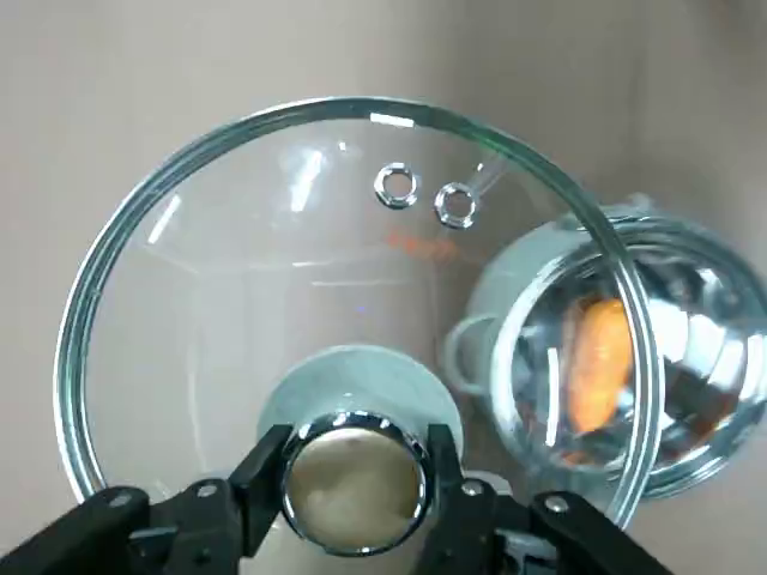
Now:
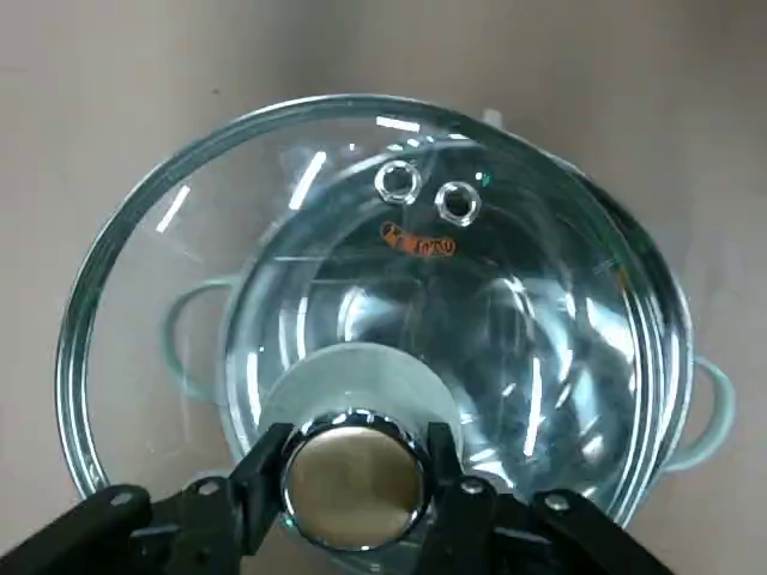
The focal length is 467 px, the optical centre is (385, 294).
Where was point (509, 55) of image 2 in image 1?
[626, 137]
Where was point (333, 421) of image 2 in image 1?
moved
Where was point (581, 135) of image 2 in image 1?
[677, 188]
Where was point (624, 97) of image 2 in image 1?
[707, 159]
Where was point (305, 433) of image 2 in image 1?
moved
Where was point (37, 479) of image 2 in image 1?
hidden
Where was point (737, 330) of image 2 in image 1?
out of view
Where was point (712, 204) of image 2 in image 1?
out of view
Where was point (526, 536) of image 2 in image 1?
on the gripper
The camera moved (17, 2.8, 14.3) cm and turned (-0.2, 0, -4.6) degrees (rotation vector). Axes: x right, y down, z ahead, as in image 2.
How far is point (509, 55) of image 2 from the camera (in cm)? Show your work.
Match in image 1: (626, 137)
Lens distortion: small
With the camera's turn undone = (626, 137) rotated by (0.2, 0, 4.6) degrees = (638, 155)
Disparity in x = 638 - 509 = 129 px
Pixels from centre = 638 - 385 = 253 px
Depth = (focal length * move right - pixels from centre * move ahead) / disparity = (467 * 17 - 253 * 14.3) / 129 = (7939 - 3617.9) / 129 = 4321.1 / 129 = 33.5 cm
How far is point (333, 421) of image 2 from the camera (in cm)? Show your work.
Match in image 1: it moved, so can't triangulate
Depth by eye: about 13.5 cm
